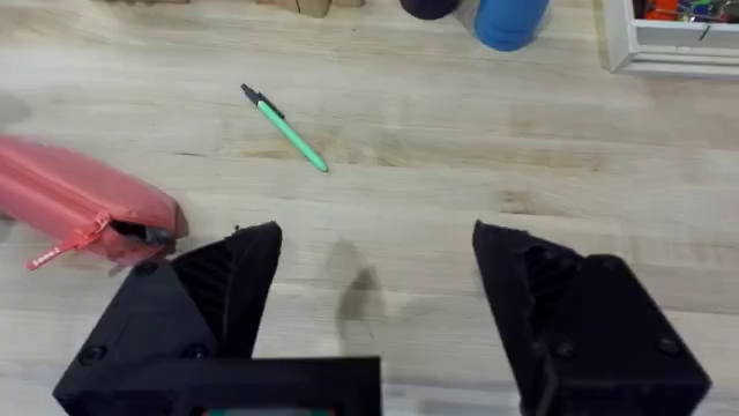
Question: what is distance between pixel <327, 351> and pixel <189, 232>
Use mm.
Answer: Close to 194 millimeters.

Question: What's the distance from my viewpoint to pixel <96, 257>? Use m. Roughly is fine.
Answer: Somewhere near 0.45 meters.

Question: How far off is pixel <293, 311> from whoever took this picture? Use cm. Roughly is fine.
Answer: About 43 centimeters.

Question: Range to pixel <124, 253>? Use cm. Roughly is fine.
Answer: Looks like 41 centimeters.

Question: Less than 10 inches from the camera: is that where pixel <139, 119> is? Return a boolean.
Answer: false

